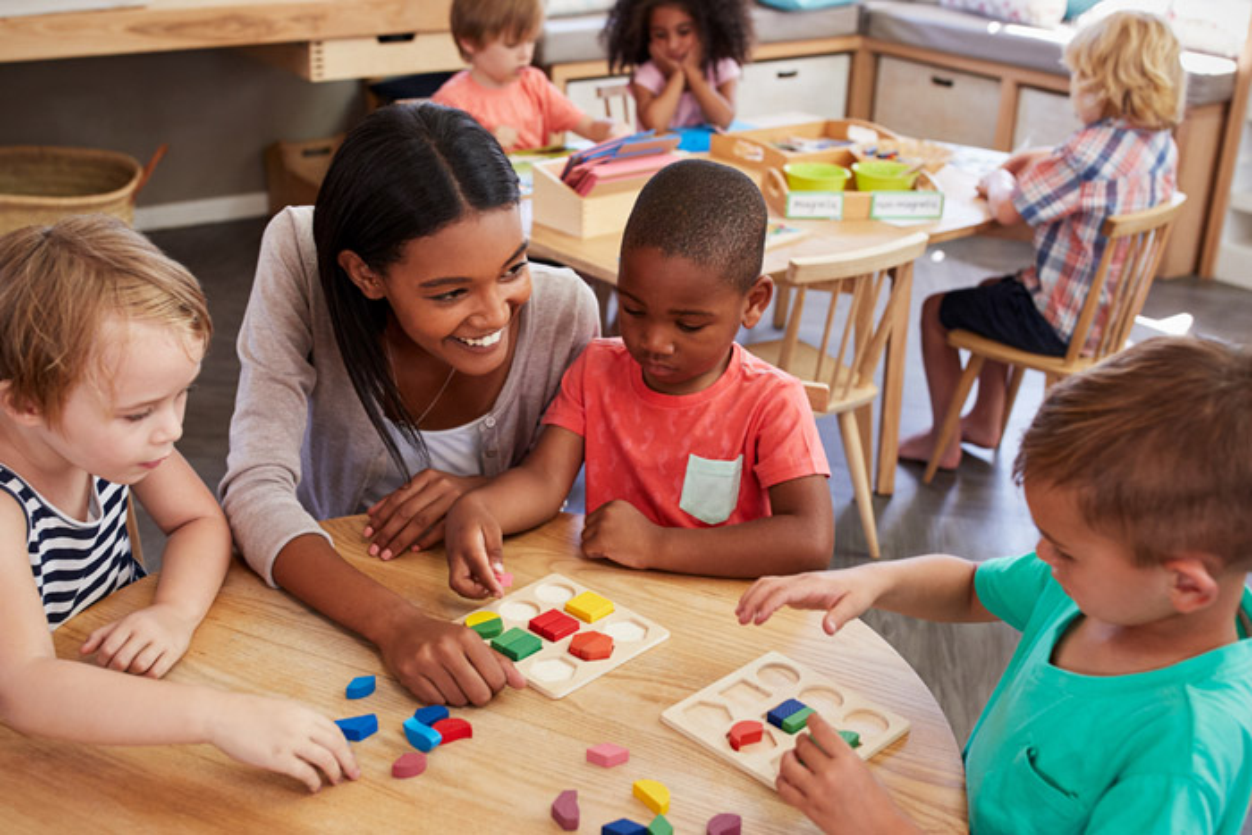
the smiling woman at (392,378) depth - 1.92 m.
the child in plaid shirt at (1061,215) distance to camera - 2.92 m.
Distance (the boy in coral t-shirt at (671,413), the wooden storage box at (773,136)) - 1.42 m.
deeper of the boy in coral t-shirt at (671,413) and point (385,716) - The boy in coral t-shirt at (671,413).
